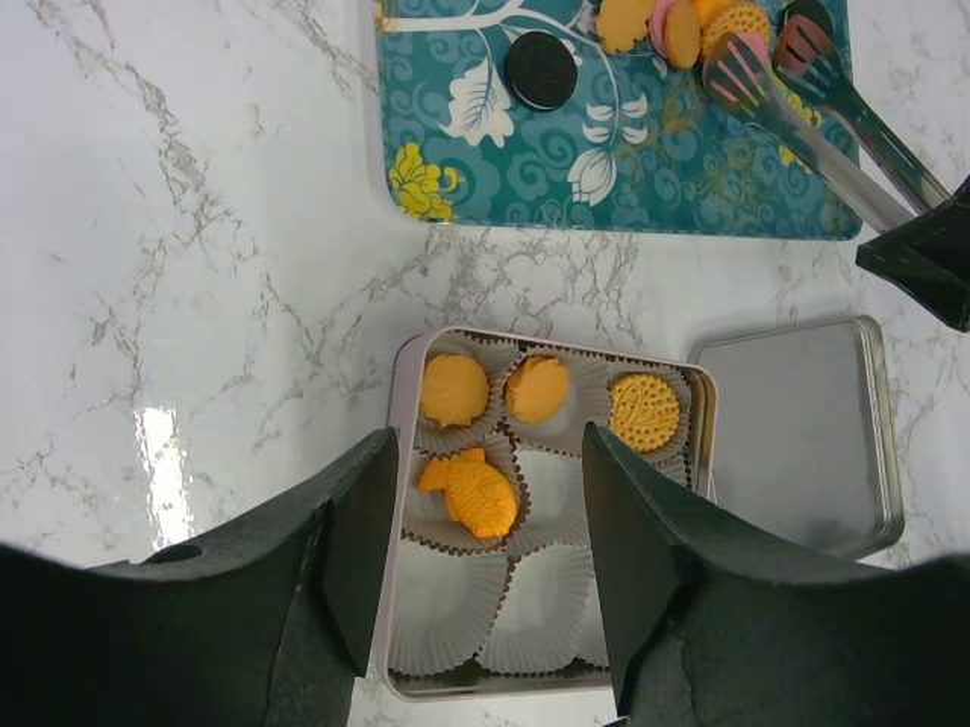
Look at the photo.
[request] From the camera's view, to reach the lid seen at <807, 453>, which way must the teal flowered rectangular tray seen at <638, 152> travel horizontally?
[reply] right
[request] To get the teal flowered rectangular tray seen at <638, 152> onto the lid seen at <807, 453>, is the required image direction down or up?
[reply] down
